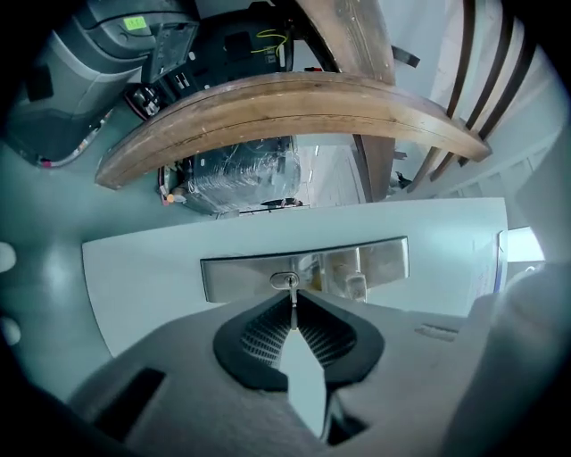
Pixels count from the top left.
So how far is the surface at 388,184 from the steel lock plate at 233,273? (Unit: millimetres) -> 1425 millimetres
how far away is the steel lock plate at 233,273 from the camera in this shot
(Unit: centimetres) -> 18 centimetres
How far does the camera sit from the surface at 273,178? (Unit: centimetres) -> 89 centimetres
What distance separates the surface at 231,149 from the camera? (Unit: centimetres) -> 81 centimetres
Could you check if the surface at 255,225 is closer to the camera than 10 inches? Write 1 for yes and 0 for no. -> 1
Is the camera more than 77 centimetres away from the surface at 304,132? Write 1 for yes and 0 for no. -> 0
